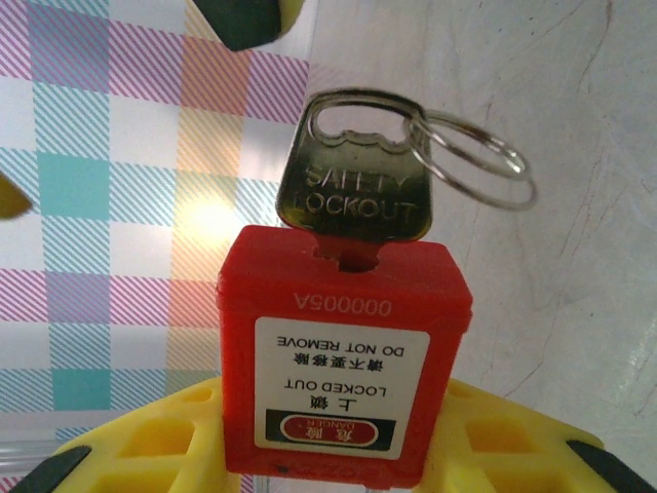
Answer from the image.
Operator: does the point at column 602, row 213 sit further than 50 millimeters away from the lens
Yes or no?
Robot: Yes
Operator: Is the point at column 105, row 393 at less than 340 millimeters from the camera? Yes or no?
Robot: No
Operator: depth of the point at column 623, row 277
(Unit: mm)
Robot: 110 millimeters
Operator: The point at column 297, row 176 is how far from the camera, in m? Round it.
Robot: 0.06 meters
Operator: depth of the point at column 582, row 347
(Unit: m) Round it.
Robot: 0.12 meters
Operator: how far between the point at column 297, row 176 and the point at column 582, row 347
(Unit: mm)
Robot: 109 millimeters
